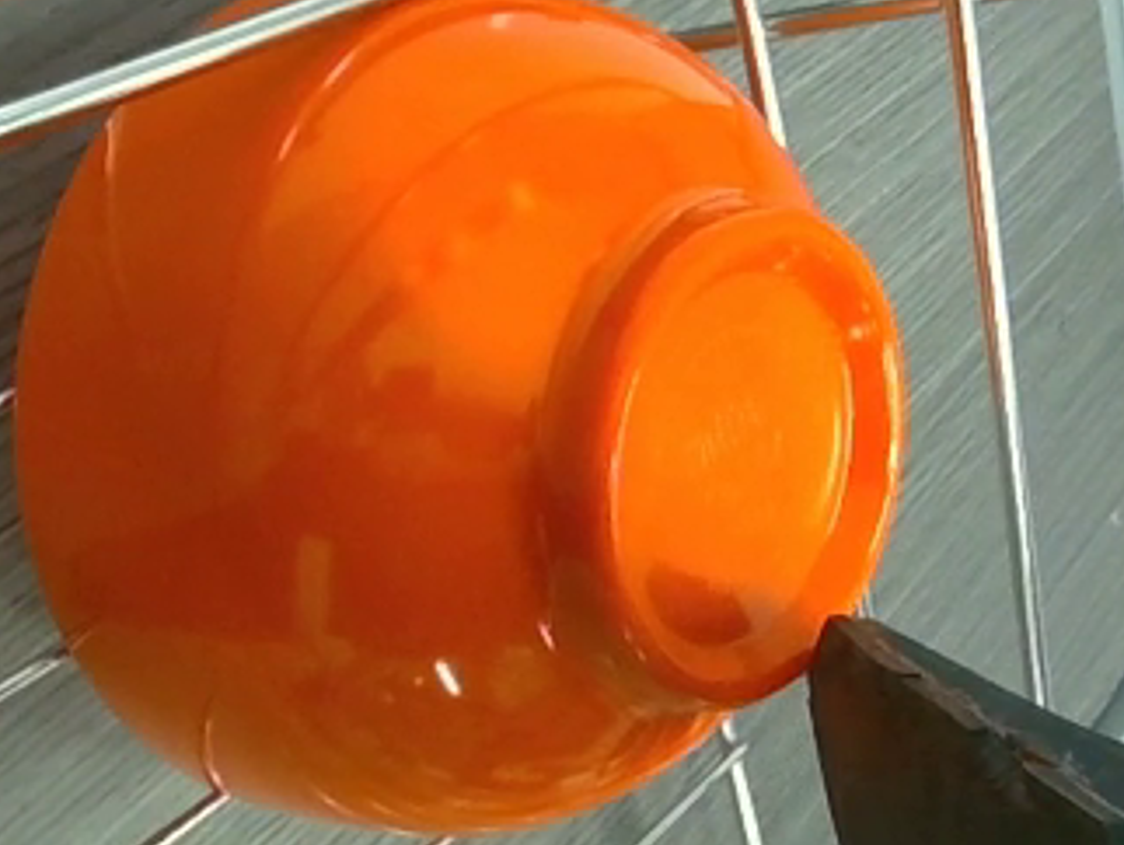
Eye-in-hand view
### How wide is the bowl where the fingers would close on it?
around 0.09 meters

